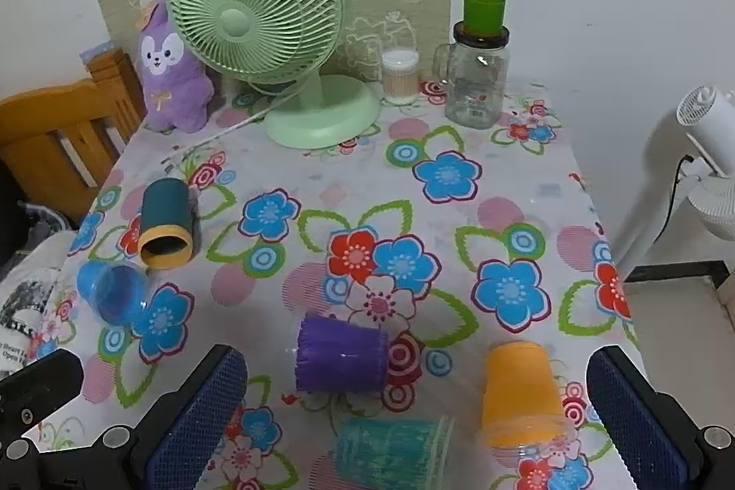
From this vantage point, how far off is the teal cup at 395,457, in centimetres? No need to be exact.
25 cm
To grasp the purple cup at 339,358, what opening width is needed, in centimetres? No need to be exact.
7 cm
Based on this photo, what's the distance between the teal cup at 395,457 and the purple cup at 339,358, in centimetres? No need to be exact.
9 cm
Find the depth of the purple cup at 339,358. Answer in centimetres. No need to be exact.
30 cm
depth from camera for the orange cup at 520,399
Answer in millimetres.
275 mm
